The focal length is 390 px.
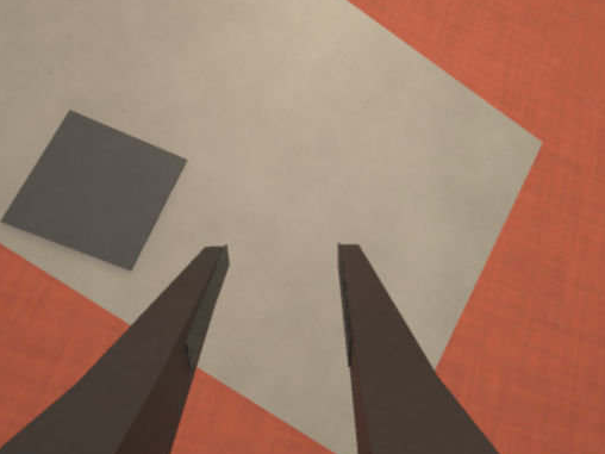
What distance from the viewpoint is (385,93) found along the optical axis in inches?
10.95

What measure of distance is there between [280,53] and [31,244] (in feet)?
0.638

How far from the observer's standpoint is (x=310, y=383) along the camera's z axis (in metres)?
0.241

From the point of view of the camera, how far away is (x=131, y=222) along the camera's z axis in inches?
9.24

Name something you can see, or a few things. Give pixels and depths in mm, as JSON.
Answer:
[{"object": "tile", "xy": [95, 191], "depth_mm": 234}]

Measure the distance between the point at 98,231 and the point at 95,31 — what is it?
0.130 meters

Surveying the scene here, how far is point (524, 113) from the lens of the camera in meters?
0.297

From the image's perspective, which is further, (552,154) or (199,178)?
(552,154)

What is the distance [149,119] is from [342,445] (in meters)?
0.232

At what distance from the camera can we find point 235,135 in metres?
0.255

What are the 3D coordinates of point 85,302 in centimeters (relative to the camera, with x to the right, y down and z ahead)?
(-12.2, 4.2, 22.8)

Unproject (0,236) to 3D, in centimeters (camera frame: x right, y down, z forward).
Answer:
(-16.7, 0.5, 22.5)

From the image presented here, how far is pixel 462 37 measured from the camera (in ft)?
0.977

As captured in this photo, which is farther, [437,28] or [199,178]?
[437,28]

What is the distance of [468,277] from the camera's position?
26.8 cm

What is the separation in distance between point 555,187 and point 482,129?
0.242 ft

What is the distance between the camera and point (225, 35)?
264 mm
